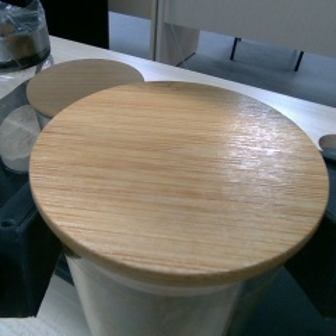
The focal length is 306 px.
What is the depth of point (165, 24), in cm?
159.5
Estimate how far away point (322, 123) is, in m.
0.331
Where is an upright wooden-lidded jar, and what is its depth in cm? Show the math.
Pixel: (179, 210)
Endpoints: (38, 208), (325, 208)
Size in the image = 325 - 38 = 287 px
Physical size ≈ 5.3 cm
Depth = focal length * physical size / size in the image = 306 * 5.3 / 287 = 5.7 cm
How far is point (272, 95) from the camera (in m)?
0.378
